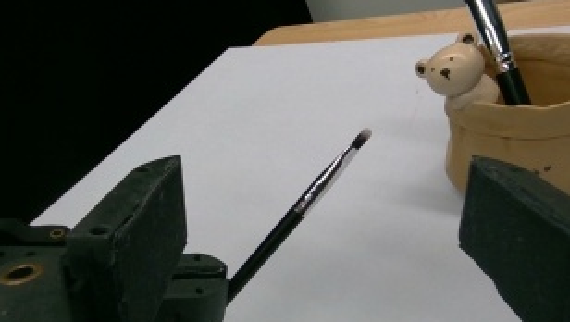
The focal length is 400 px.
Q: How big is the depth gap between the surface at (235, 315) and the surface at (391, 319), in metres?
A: roughly 0.042 m
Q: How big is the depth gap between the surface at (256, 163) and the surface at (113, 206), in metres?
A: roughly 0.300 m
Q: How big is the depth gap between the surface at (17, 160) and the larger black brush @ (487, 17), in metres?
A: roughly 0.889 m
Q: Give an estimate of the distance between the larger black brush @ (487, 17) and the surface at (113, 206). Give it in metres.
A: roughly 0.222 m
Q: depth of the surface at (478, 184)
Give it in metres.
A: roughly 0.091 m
